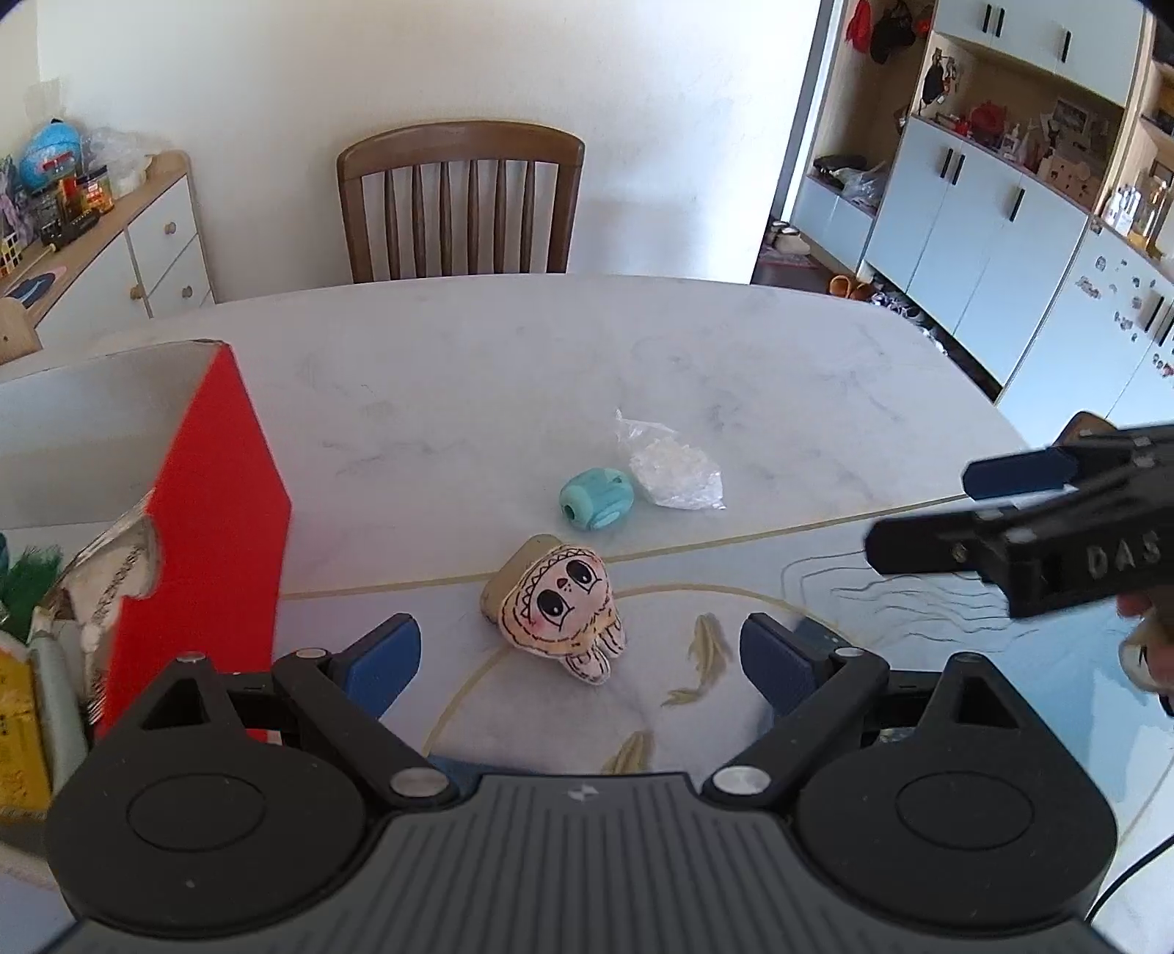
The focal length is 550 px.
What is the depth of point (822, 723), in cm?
7.0
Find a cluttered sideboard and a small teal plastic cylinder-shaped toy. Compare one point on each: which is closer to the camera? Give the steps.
Cluttered sideboard: at (984, 249), depth ≈ 155.4 cm
Small teal plastic cylinder-shaped toy: at (601, 494), depth ≈ 27.5 cm
Depths: 27.5 < 155.4
Closer: small teal plastic cylinder-shaped toy
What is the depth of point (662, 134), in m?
0.98
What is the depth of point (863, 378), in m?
0.42
